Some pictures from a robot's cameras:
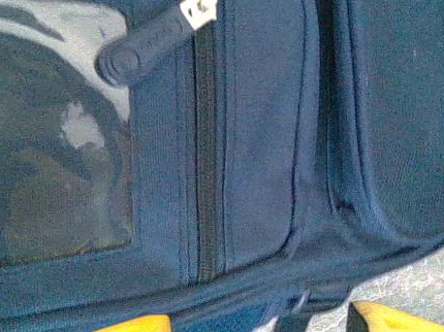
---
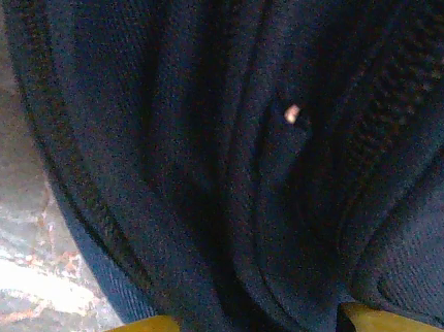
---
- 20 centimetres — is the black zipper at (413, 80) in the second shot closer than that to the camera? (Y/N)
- Y.
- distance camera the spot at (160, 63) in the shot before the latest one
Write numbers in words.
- Fifteen centimetres.
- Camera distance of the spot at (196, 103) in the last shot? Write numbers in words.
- Eight centimetres.
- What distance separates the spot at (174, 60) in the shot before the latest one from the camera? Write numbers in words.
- Fifteen centimetres.
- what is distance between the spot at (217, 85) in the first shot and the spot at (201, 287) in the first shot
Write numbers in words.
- Eight centimetres.
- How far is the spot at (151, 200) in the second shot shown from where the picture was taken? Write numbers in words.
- Nine centimetres.
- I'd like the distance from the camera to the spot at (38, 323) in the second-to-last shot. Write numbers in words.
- Fourteen centimetres.
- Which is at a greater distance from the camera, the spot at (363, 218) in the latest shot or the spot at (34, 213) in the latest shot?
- The spot at (34, 213) in the latest shot.
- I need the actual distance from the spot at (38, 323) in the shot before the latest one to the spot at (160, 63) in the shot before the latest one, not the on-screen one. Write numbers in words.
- Ten centimetres.
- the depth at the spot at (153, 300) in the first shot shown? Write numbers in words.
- Fifteen centimetres.
